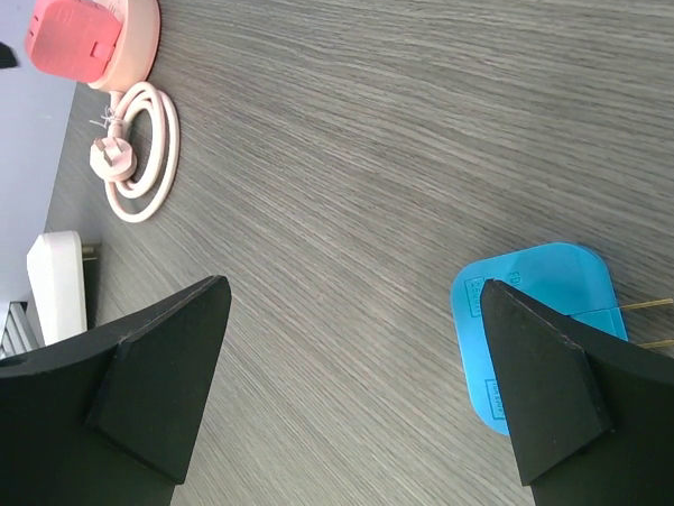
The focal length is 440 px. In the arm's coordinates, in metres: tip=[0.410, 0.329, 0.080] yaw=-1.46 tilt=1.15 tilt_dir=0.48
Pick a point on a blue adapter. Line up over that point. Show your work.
Blue adapter: pixel (563, 275)
Where the gripper would land: (440, 292)
Offset right in the picture ≈ 0.057 m
Offset up in the picture ≈ 0.005 m
Picture right, in the arm's axes = (cos(yaw), sin(yaw)) = (cos(-1.46), sin(-1.46)) = (0.111, -0.994)
Picture up, in the arm's axes = (-sin(yaw), cos(yaw)) = (0.994, 0.111)
Move = offset right · picture right + offset up · picture up = 0.057 · (0.111, -0.994) + 0.005 · (0.994, 0.111) = (0.011, -0.056) m
Goal = tip + move = (0.410, 0.329) + (0.011, -0.056) = (0.421, 0.273) m
Distance to move = √(0.011² + (-0.056)²) = 0.057 m
Lined up already (within 0.02 m)? 0.057 ≥ 0.02, so no
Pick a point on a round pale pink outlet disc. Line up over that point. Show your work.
Round pale pink outlet disc: pixel (128, 23)
Where the gripper would land: (440, 292)
Offset right in the picture ≈ -0.261 m
Offset up in the picture ≈ 0.222 m
Picture right, in the arm's axes = (cos(yaw), sin(yaw)) = (cos(-1.46), sin(-1.46)) = (0.111, -0.994)
Picture up, in the arm's axes = (-sin(yaw), cos(yaw)) = (0.994, 0.111)
Move = offset right · picture right + offset up · picture up = -0.261 · (0.111, -0.994) + 0.222 · (0.994, 0.111) = (0.192, 0.284) m
Goal = tip + move = (0.410, 0.329) + (0.192, 0.284) = (0.602, 0.613) m
Distance to move = √(0.192² + 0.284²) = 0.343 m
Lined up already (within 0.02 m)? 0.343 ≥ 0.02, so no
